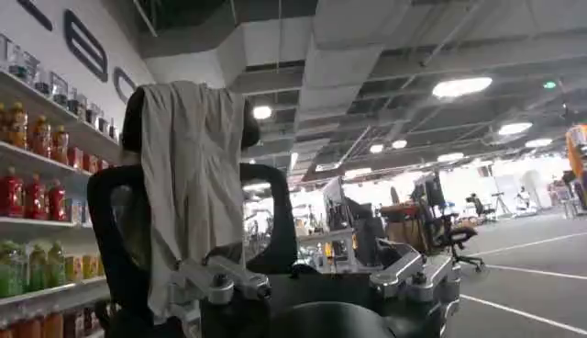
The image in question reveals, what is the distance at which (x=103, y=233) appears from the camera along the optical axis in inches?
13.82

